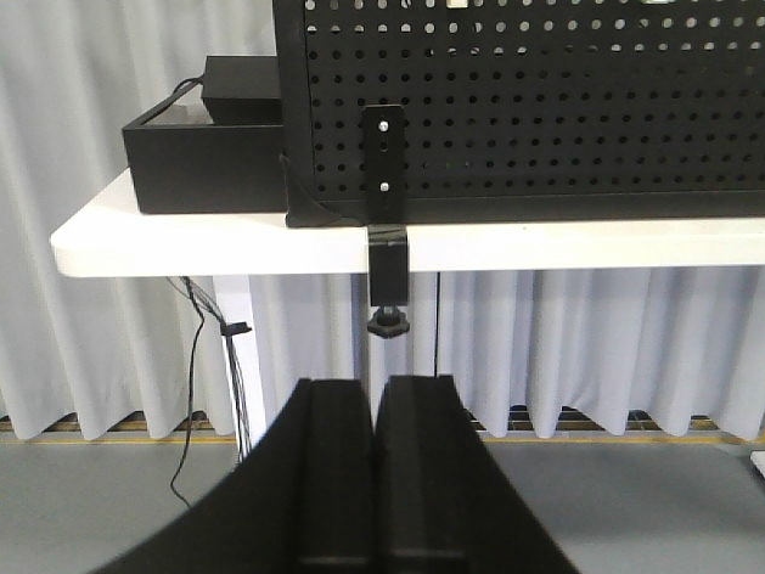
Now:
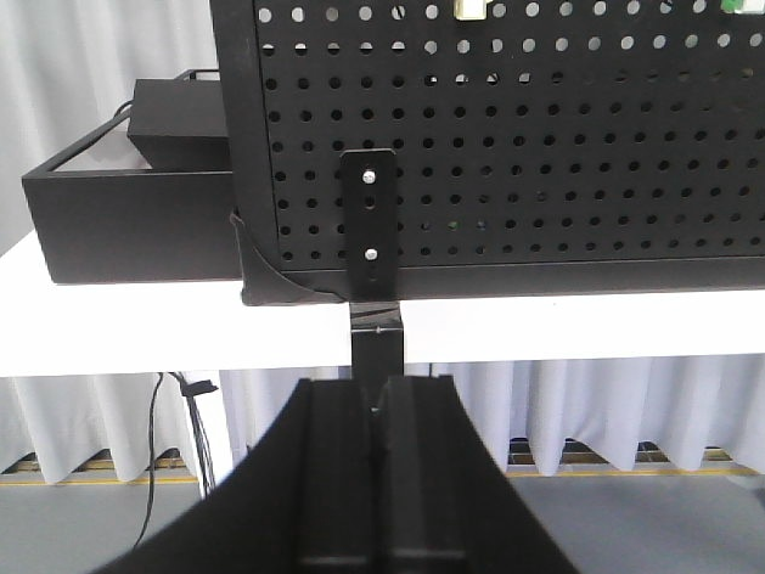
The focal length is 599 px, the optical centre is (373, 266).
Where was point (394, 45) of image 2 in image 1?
[403, 27]
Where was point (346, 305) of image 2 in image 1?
[364, 228]
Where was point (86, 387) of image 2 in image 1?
[123, 351]
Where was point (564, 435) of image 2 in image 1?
[561, 403]
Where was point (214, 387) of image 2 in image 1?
[249, 328]
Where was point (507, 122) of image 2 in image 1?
[486, 84]
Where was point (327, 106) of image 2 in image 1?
[354, 72]
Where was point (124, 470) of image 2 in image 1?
[156, 429]
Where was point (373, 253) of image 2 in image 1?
[386, 186]
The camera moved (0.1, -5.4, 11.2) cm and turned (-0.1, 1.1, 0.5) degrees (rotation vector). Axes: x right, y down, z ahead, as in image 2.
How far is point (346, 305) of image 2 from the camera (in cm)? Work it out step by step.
In image 1: (364, 228)
Lens distortion: small
With the camera's turn undone = (364, 228) rotated by (0.1, -1.1, -0.5) degrees = (352, 227)
Parallax in y = 227 - 305 = -78 px
Pixels from centre = 227 - 266 = -39 px
Depth = (focal length * move down - pixels from centre * move ahead) / parallax = (599 * (-5.4) - (-39) * 11.2) / (-78) = (-3234.6 - (-436.8)) / (-78) = -2797.8 / (-78) = 35.9 cm
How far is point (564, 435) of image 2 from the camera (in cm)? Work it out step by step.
In image 1: (561, 403)
Lens distortion: small
With the camera's turn undone = (561, 403) rotated by (0.1, -1.1, -0.5) degrees = (550, 400)
Parallax in y = 400 - 435 = -35 px
Pixels from centre = 400 - 266 = 134 px
Depth = (focal length * move down - pixels from centre * move ahead) / parallax = (599 * (-5.4) - 134 * 11.2) / (-35) = (-3234.6 - 1500.8) / (-35) = -4735.4 / (-35) = 135.3 cm
